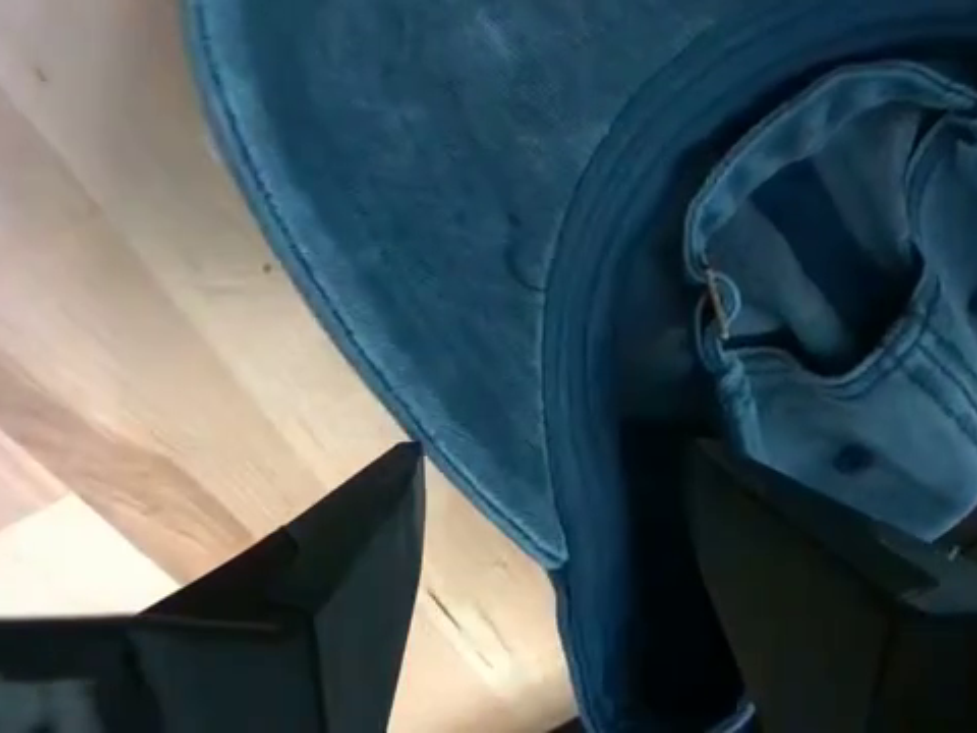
How much more forward travel do the fingers need to be level with the blue hat near (x=672, y=306)?
a) 35mm b) 17mm c) 25mm d) 49mm
d

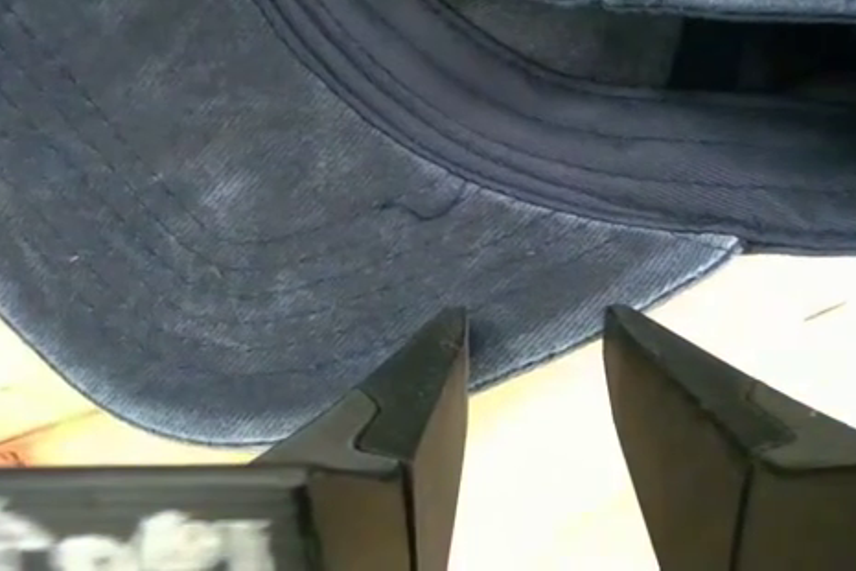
How much more forward travel do the fingers need to be level with the blue hat near (x=330, y=185) in mm?
20mm.

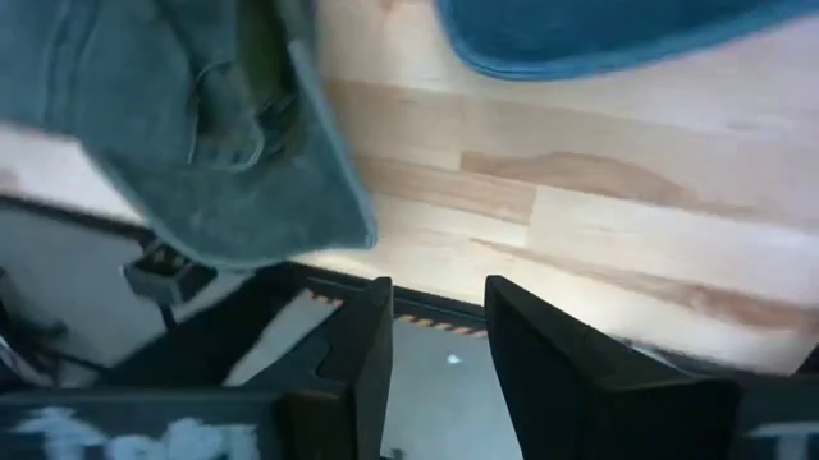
How much more forward travel do the fingers need to be level with the dark blue hat near (x=219, y=128)?
a) 165mm b) 88mm
a

